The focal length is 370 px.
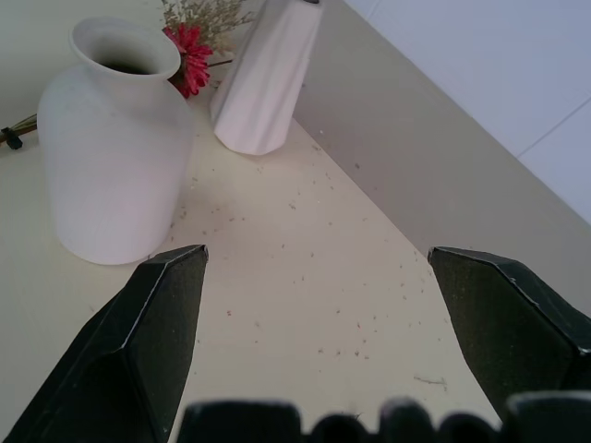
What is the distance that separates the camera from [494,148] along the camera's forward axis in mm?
644

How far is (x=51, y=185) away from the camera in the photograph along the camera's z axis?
8.14 inches

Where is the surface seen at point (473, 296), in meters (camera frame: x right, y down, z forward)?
(0.042, 0.017, 0.083)

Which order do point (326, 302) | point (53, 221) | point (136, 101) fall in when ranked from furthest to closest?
point (326, 302) > point (53, 221) > point (136, 101)

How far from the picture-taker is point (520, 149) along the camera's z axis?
2.029ft

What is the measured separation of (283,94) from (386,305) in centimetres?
21.8

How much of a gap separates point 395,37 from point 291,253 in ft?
1.80

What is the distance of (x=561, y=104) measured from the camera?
558 millimetres

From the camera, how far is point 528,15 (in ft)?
1.77

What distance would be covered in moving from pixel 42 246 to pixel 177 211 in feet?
0.32

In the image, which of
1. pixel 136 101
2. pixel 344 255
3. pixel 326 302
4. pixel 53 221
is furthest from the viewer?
pixel 344 255

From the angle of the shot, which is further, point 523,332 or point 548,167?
point 548,167

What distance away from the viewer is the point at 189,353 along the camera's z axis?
88mm

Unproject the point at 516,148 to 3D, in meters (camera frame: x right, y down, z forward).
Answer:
(0.388, -0.126, 0.620)

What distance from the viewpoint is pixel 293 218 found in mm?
356

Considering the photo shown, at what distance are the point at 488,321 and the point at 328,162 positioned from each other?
368 millimetres

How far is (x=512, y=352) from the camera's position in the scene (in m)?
0.07

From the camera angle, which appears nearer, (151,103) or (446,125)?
(151,103)

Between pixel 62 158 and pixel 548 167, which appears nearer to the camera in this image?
pixel 62 158

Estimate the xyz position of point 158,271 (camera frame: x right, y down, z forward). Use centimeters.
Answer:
(-2.8, 1.1, 7.6)

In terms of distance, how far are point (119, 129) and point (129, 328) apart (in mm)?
138

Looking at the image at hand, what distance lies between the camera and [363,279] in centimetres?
35.0

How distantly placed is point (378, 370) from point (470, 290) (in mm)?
240
